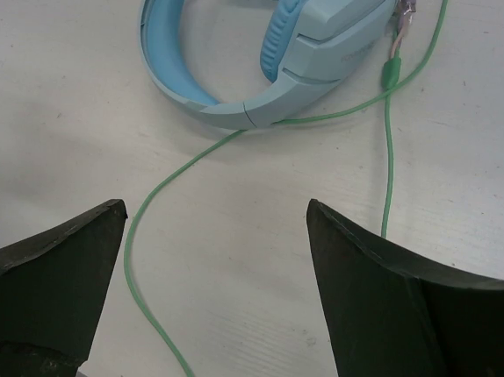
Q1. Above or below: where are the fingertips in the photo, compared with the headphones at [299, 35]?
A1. below

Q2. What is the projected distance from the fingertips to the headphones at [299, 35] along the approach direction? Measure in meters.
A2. 0.127

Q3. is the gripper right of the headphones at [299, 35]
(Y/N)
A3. N

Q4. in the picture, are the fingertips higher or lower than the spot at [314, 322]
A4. higher

